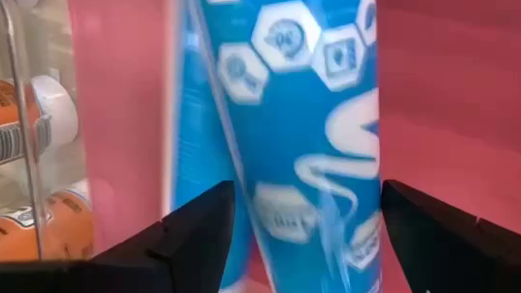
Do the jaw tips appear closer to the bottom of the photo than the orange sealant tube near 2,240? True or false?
False.

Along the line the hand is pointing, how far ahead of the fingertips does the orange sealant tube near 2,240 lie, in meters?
Estimated 0.032 meters.

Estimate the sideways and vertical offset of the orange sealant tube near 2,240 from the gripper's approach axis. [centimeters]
The alignment correction needed for the orange sealant tube near 2,240 in the gripper frame is 15.2 centimeters left and 4.8 centimeters down.

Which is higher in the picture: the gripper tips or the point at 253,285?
In the picture, the gripper tips appear higher than the point at 253,285.

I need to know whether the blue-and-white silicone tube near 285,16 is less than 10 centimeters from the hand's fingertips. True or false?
true

